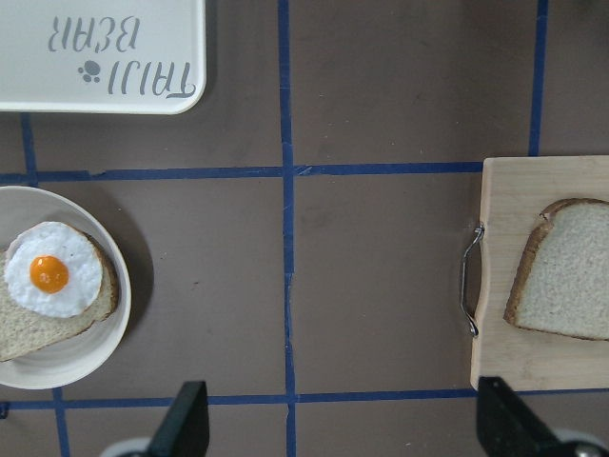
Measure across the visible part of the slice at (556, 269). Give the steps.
True span ≈ 12.9 cm
Endpoints: (556, 202), (556, 332)
Apparent span = 332 - 202 = 130 px
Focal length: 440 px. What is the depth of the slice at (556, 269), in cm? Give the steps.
Distance = focal length * true span / apparent span = 440 * 12.9 / 130 = 43.7 cm
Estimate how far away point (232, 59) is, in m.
0.408
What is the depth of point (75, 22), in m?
0.398
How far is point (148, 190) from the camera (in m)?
0.428
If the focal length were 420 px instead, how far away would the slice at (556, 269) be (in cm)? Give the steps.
Distance = focal length * true span / apparent span = 420 * 12.9 / 130 = 41.7 cm
